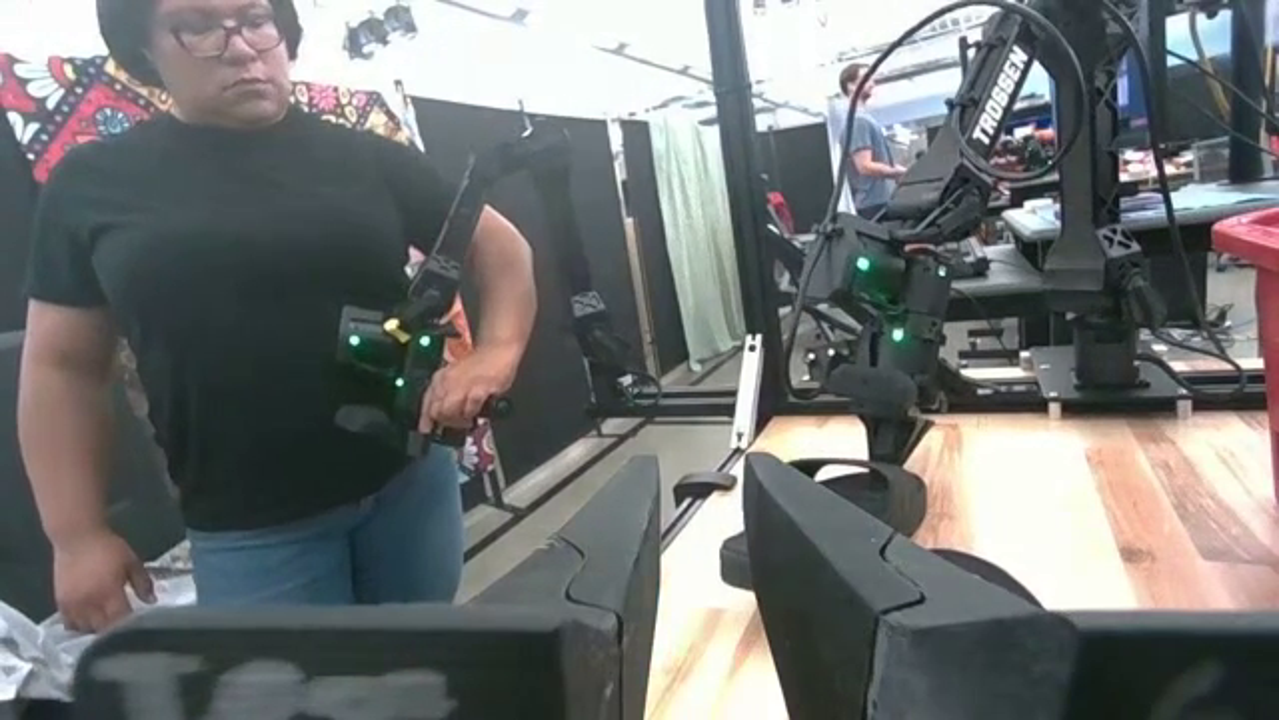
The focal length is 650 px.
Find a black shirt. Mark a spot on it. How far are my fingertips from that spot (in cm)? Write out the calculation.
Where the fingertips would meet: at (707, 472), depth: about 10.9 cm
Black shirt: at (220, 231), depth: about 66.1 cm
Ahead = object depth - fingertip depth = 66.1 - 10.9 = 55.2 cm
Right of the fingertips: about -44.8 cm
Down from the fingertips: about -15.4 cm
Straight-line distance = sqrt(ahead^2 + right^2 + down^2) = sqrt(55.2^2 + (-44.8)^2 + (-15.4)^2) = 72.7 cm
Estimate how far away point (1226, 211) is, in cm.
98.1
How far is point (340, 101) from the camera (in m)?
2.344
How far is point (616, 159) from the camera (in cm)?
375.2
